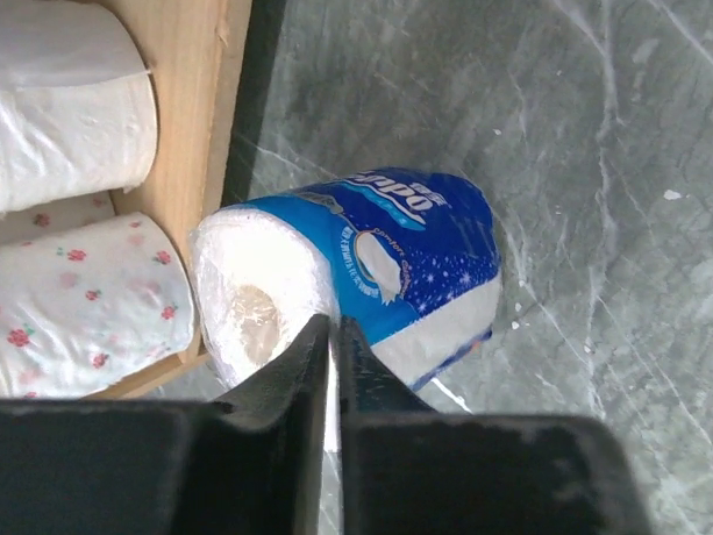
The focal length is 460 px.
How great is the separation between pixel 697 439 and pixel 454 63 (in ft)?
0.654

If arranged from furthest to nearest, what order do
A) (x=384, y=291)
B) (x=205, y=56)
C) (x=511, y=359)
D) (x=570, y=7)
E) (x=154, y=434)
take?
(x=511, y=359) → (x=205, y=56) → (x=570, y=7) → (x=384, y=291) → (x=154, y=434)

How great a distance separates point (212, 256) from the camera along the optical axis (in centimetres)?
17.8

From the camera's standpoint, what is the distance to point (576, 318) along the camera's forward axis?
0.702 ft

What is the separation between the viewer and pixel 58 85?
0.224m

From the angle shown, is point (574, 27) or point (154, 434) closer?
point (154, 434)

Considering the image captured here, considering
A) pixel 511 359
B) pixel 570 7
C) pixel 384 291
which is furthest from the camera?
pixel 511 359

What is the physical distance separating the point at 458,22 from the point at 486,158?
62 mm

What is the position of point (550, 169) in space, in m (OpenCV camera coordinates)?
(0.086, -0.043, 0.200)

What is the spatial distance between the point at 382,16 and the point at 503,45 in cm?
6.7

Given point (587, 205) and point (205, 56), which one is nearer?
point (587, 205)

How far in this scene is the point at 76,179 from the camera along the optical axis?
0.253 m

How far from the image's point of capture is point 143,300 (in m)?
0.284

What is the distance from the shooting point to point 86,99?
234 millimetres

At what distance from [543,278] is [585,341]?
35 millimetres

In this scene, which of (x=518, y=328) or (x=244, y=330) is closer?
(x=244, y=330)

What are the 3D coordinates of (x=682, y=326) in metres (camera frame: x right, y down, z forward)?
(0.134, 0.024, 0.186)

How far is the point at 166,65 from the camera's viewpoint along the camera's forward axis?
0.246 m

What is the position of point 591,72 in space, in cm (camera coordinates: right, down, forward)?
(9.3, -7.7, 17.9)

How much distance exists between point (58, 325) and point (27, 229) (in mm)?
100

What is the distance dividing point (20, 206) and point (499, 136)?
0.842ft

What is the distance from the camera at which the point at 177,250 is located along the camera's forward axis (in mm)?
306

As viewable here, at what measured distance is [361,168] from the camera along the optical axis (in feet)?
0.884
